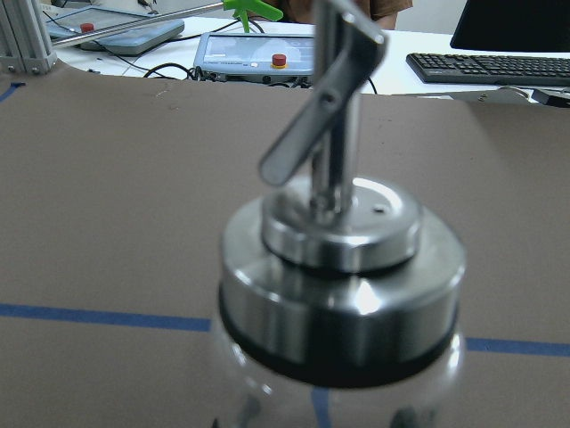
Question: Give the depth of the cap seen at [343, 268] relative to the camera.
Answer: 6.4 inches.

